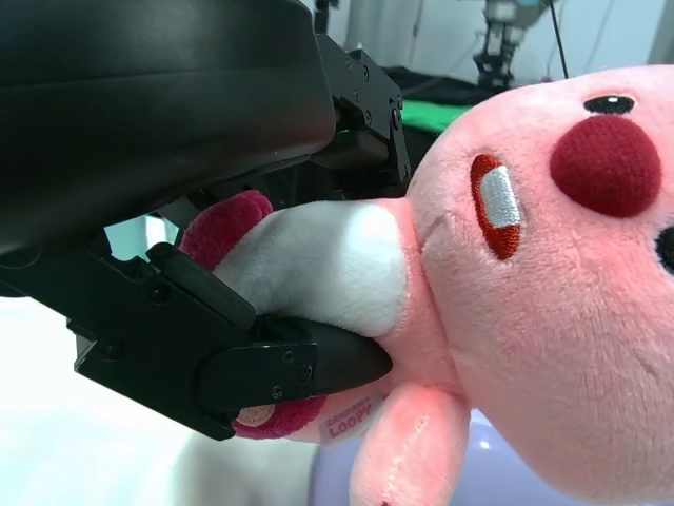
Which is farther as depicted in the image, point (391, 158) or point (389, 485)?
point (391, 158)

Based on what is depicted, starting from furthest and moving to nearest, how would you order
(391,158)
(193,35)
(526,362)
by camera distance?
(391,158), (526,362), (193,35)

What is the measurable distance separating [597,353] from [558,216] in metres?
0.030

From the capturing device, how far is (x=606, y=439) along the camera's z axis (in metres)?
0.086

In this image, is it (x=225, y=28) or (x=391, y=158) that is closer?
(x=225, y=28)

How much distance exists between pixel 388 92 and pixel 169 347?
0.111 meters

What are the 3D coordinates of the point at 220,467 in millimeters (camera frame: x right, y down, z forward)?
(-69, 121, 233)

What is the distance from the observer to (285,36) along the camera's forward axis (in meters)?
0.081

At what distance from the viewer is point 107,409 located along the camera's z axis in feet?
0.836

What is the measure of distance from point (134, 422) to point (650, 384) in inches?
10.32

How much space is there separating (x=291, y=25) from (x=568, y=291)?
78mm

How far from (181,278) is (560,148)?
0.289 ft

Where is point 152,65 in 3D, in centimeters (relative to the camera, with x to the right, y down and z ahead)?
(-2.8, -2.8, 6.2)

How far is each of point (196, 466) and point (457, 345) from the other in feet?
0.629

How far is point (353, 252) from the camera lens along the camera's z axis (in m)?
0.116

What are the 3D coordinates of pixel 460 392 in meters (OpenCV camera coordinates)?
(0.032, 0.038, 0.114)

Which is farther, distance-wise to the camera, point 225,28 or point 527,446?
point 527,446

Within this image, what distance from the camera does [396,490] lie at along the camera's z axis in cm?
9.8

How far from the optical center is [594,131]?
3.59 inches

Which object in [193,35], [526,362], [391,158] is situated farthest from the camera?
[391,158]

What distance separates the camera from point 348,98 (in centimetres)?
12.0

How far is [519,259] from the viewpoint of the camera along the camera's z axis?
95 mm

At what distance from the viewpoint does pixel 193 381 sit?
8.7cm
